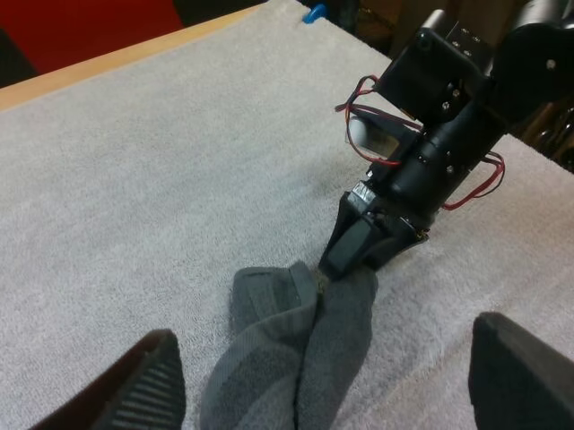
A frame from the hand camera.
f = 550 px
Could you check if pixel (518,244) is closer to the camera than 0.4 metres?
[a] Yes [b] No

b

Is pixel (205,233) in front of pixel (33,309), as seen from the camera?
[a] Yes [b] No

b

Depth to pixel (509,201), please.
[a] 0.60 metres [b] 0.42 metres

a

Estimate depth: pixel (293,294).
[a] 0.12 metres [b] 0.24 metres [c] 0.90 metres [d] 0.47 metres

d

